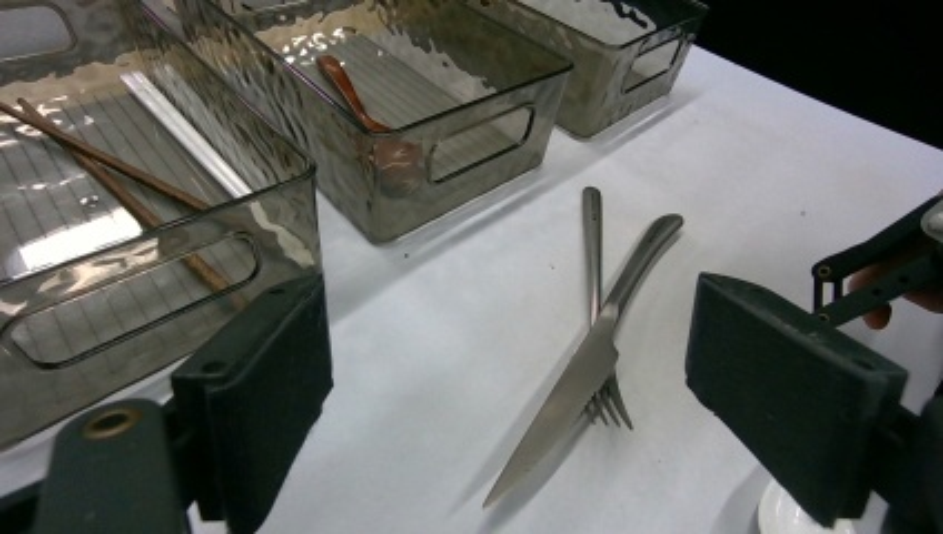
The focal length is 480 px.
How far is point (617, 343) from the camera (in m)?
0.257
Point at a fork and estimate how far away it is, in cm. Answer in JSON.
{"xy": [608, 403], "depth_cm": 23.0}
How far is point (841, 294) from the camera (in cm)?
23.4
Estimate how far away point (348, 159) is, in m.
0.252
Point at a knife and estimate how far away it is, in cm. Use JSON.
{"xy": [594, 359], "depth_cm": 23.3}
